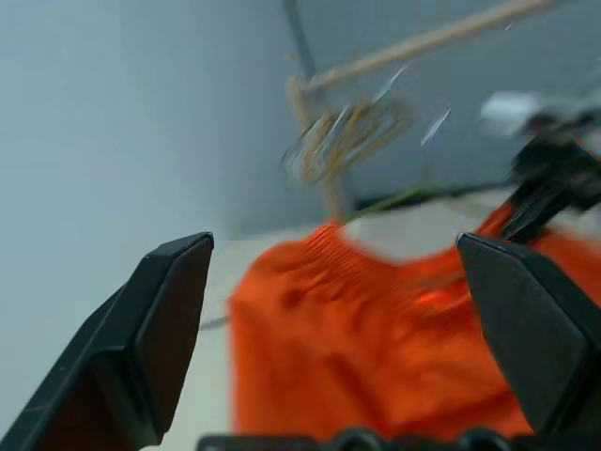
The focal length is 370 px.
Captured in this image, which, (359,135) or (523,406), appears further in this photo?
(359,135)

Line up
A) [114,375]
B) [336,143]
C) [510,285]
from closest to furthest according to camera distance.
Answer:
[114,375]
[510,285]
[336,143]

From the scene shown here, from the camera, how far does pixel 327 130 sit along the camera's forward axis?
0.741 m

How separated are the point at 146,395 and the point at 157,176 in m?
0.754

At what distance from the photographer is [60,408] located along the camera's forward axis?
53 millimetres

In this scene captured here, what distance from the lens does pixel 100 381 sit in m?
0.061

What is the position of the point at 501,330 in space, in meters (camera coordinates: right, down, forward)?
(0.048, 0.024, 0.086)

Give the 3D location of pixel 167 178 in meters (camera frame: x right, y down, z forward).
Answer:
(-0.276, -0.103, 0.778)

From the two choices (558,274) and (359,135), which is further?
(359,135)

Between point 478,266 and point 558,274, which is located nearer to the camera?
point 558,274

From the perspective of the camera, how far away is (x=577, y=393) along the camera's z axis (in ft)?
0.209

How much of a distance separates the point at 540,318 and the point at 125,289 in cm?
8.1

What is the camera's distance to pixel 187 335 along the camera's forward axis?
0.082 m

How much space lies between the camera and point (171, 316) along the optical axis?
7.3cm

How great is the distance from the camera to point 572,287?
0.071 metres

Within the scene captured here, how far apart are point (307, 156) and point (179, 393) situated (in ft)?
2.165

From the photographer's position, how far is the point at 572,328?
6.3 centimetres

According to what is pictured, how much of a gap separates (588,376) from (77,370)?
0.274 feet

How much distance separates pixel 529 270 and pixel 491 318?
20 millimetres

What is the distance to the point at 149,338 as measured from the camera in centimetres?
6.5

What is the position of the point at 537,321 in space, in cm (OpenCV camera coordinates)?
(4.7, 1.9, 7.3)

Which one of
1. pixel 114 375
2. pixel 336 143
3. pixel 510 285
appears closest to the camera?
pixel 114 375
